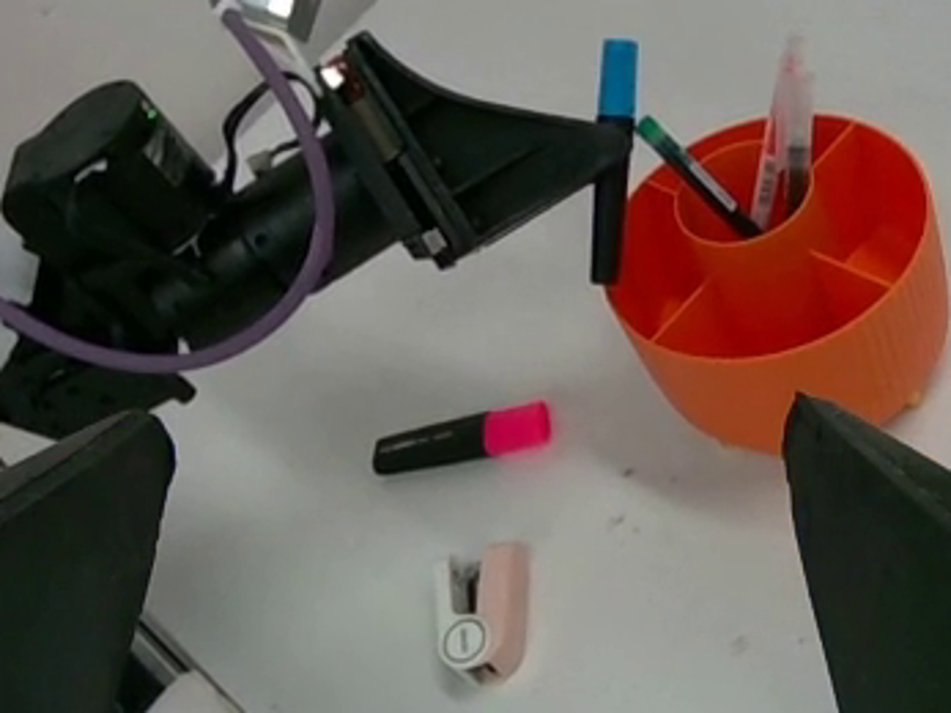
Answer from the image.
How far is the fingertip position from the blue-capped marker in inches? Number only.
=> 13.1
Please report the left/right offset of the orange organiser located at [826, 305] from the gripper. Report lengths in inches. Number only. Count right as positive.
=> 5.6
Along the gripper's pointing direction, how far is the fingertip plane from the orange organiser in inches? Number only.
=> 8.4
